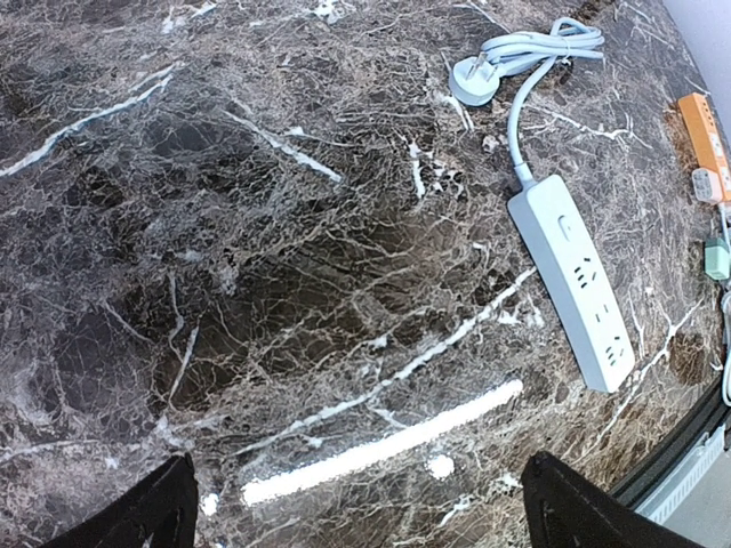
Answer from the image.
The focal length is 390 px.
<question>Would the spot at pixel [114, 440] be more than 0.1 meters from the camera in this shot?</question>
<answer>yep</answer>
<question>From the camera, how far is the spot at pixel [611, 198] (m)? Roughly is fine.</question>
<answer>around 0.31 meters</answer>
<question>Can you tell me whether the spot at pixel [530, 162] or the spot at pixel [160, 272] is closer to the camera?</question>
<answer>the spot at pixel [160, 272]</answer>
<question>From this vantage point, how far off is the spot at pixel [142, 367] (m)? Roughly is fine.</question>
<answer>around 0.19 meters</answer>
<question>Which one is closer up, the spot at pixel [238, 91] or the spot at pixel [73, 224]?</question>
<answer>the spot at pixel [73, 224]</answer>
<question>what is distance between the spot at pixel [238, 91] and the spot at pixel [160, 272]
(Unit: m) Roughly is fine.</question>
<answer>around 0.12 meters</answer>
